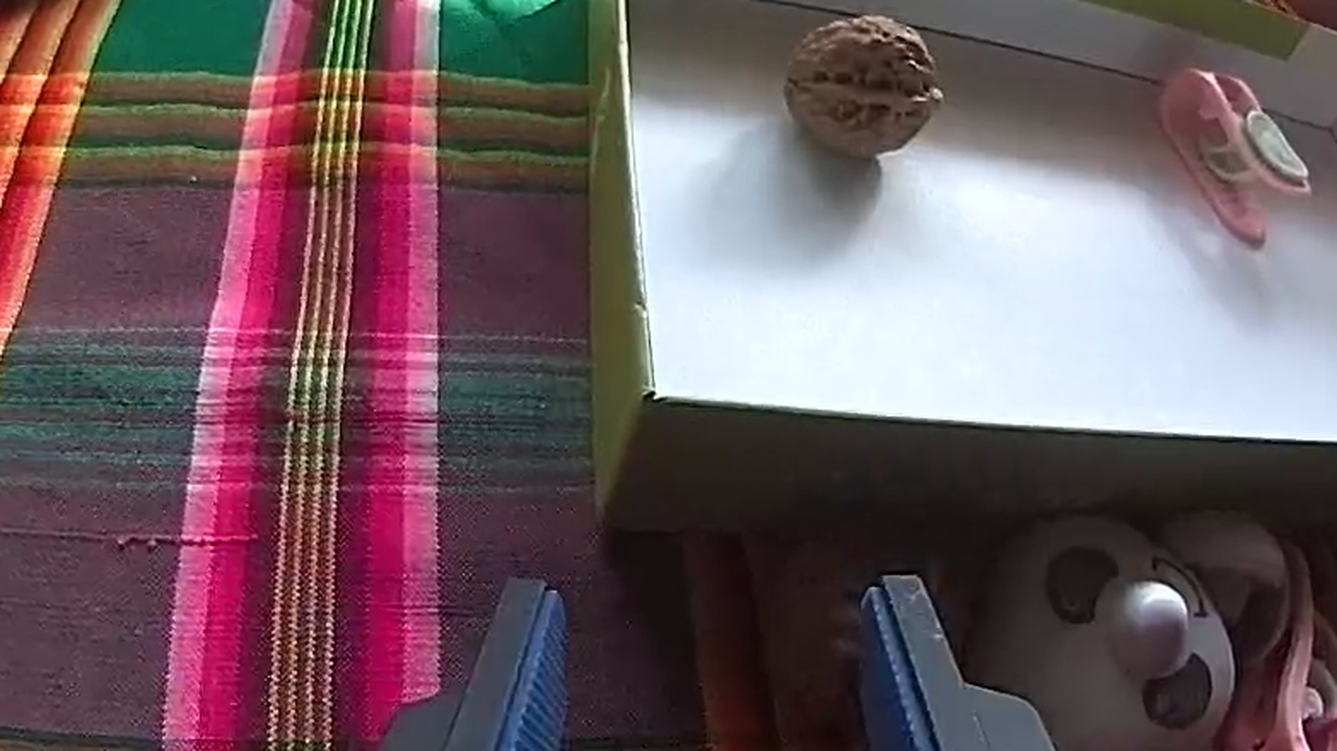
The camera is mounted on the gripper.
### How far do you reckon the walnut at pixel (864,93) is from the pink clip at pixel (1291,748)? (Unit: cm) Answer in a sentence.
Measured point to point, the walnut at pixel (864,93) and the pink clip at pixel (1291,748) are 14.4 centimeters apart.

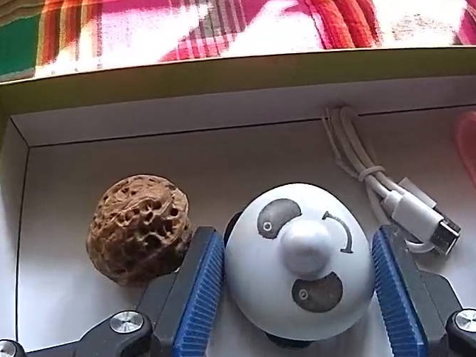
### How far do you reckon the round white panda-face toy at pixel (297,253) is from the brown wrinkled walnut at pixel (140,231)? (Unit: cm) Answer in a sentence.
Measured point to point, the round white panda-face toy at pixel (297,253) and the brown wrinkled walnut at pixel (140,231) are 4.0 centimeters apart.

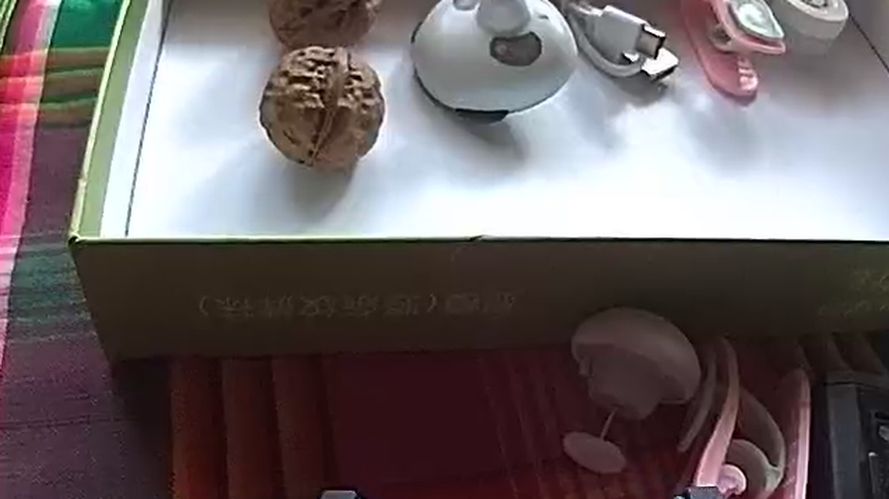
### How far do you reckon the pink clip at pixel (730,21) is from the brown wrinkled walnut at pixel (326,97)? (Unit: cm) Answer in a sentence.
Measured point to point, the pink clip at pixel (730,21) and the brown wrinkled walnut at pixel (326,97) are 12.5 centimeters apart.

